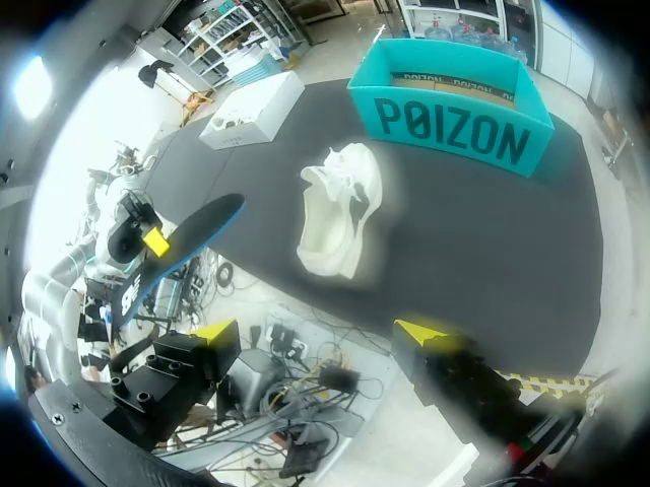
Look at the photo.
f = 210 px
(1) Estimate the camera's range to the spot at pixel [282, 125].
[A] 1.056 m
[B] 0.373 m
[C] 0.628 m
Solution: [C] 0.628 m
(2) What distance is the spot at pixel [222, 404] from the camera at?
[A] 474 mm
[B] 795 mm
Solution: [B] 795 mm
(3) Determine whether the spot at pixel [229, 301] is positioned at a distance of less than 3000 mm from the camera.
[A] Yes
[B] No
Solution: [A] Yes
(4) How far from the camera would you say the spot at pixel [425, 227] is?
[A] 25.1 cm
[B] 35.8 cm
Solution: [B] 35.8 cm
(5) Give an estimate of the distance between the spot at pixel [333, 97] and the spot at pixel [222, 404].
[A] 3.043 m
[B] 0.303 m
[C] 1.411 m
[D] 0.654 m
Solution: [C] 1.411 m
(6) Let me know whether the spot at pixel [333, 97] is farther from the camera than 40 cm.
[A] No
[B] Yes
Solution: [B] Yes
